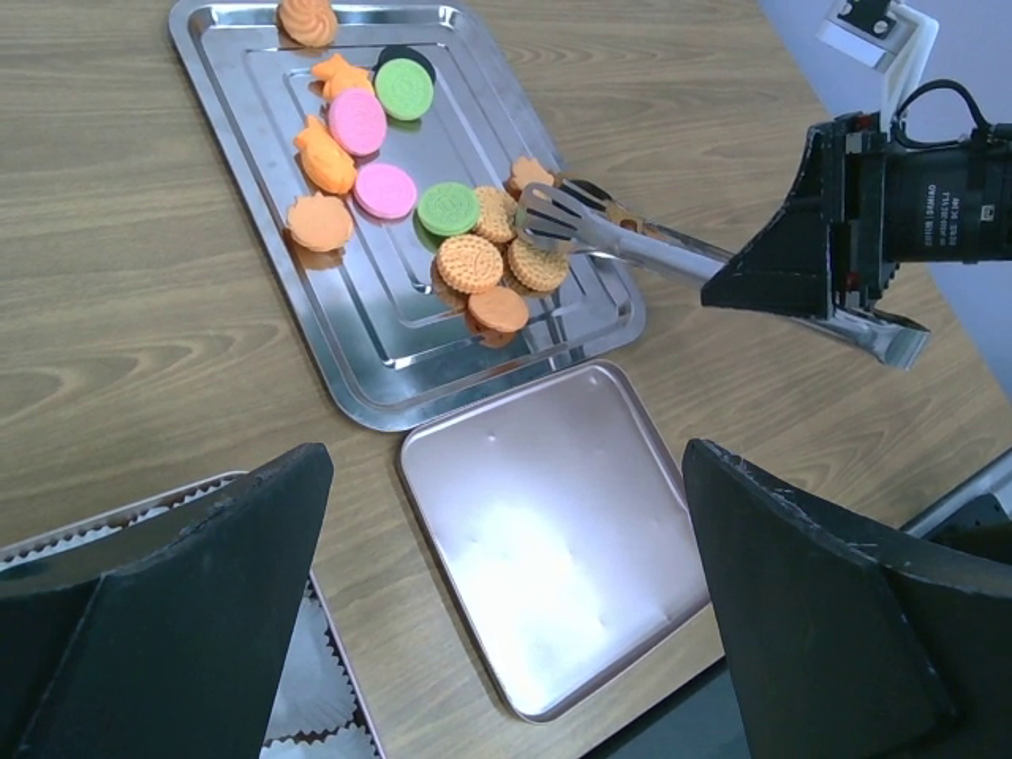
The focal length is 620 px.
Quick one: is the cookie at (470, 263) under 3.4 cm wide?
No.

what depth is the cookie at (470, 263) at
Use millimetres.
426

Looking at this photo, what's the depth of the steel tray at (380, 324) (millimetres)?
395

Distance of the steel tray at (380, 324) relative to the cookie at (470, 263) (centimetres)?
7.8

